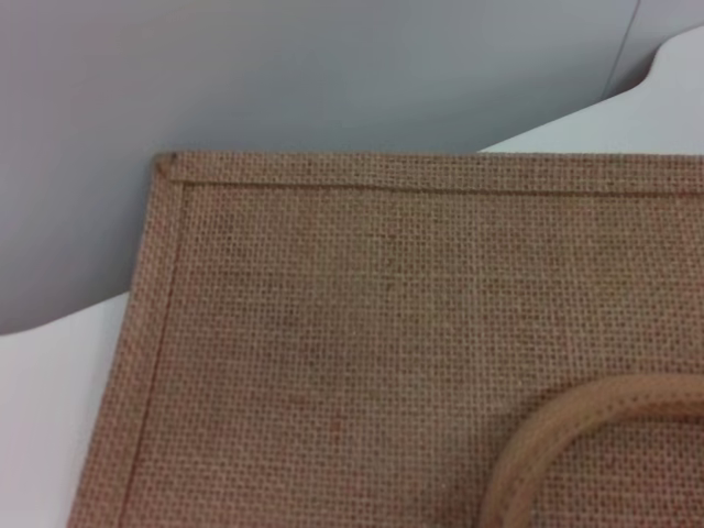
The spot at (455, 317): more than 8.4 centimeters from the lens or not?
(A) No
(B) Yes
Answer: B
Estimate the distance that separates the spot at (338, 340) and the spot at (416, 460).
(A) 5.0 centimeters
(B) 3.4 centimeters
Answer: B
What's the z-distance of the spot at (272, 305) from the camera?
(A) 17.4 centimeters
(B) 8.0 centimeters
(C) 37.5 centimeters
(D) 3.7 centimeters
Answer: A
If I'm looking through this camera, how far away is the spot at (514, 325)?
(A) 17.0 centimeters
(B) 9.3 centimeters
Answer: A
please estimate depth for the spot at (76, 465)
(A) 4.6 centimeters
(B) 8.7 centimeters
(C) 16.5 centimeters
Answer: C
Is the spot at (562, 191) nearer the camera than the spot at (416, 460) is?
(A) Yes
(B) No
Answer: B
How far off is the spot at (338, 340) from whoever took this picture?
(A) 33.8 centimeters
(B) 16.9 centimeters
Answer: B
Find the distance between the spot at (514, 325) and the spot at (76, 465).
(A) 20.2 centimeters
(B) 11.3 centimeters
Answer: B
